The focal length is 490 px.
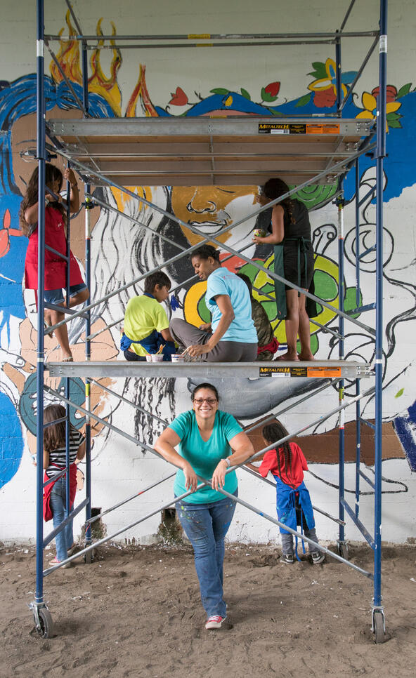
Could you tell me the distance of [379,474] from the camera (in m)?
3.24

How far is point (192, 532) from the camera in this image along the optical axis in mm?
3238

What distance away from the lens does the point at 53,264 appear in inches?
152

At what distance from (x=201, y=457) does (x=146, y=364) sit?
74 centimetres

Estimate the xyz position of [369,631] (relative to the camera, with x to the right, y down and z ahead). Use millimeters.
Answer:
(1068, 1939, 3258)

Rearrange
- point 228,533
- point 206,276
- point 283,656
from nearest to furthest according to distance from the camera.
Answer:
point 283,656
point 206,276
point 228,533

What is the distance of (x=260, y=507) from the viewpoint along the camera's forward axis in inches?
185

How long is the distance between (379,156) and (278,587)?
10.9 feet

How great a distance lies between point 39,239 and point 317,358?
2.77 metres

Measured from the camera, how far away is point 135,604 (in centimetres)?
366

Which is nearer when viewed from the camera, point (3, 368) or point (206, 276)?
point (206, 276)

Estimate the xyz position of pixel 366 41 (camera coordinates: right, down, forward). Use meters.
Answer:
(1.52, -2.86, 4.73)

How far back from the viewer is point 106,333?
4836 mm

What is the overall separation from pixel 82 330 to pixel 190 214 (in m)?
1.57

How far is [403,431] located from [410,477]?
0.44m

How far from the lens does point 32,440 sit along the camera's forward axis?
4809mm

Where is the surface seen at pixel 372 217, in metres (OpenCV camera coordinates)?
(1.60, -1.19, 4.79)

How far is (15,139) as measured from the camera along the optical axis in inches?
193

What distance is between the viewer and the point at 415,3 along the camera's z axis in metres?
4.75

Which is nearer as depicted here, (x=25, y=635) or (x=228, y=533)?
(x=25, y=635)

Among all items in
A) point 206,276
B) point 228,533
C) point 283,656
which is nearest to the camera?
point 283,656

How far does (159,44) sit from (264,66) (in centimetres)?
109

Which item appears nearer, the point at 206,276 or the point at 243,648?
the point at 243,648
